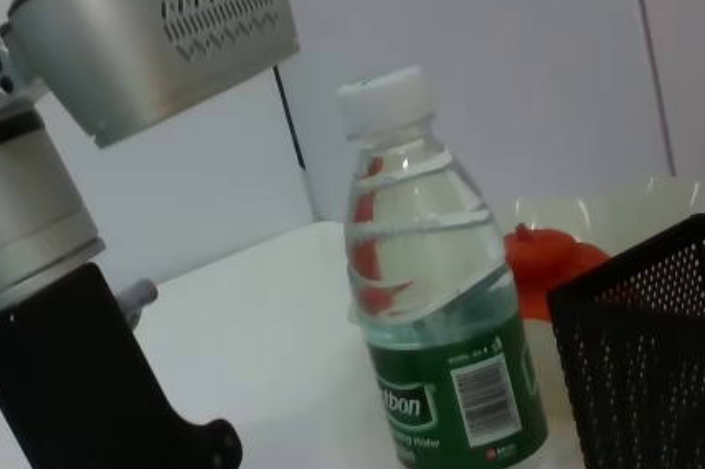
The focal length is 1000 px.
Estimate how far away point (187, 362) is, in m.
0.679
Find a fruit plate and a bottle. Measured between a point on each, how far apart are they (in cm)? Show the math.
Fruit plate: at (633, 205), depth ≈ 56.7 cm
Bottle: at (446, 349), depth ≈ 36.4 cm
Offset in the image plane ≈ 16.3 cm
Depth offset = 56.7 - 36.4 = 20.3 cm
Distance = √(offset in the image plane² + depth offset²) = √(16.3² + 20.3²) = 26.0 cm
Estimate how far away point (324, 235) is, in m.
0.900
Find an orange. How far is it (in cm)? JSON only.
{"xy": [544, 255], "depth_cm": 48.3}
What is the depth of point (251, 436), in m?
0.535
